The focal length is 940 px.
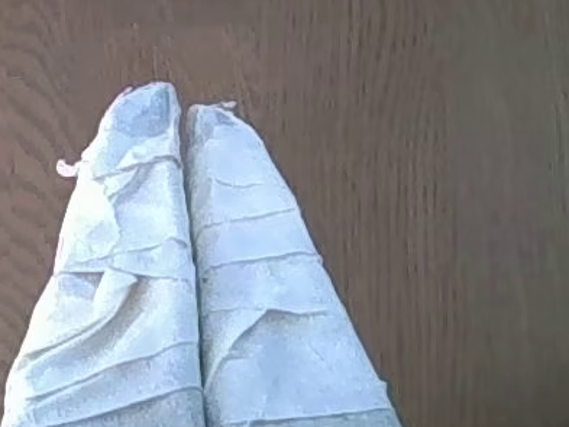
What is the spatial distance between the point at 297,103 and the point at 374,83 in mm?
56

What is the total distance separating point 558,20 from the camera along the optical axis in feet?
2.326

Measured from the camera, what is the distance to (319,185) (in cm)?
66.8

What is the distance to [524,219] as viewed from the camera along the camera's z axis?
68.3cm

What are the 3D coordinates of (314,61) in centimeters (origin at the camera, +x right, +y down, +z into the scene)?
(1.9, -10.8, 68.2)

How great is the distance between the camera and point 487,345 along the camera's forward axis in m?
0.667

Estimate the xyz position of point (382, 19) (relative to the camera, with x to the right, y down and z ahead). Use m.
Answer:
(0.067, -0.139, 0.694)

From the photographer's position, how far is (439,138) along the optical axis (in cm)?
68.5

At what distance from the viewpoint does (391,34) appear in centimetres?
69.3

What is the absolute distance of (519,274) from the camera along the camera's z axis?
0.677 metres

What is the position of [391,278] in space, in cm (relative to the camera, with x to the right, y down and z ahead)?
(6.8, 4.3, 66.6)

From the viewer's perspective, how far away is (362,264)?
2.180 ft

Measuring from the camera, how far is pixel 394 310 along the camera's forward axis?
0.662 metres
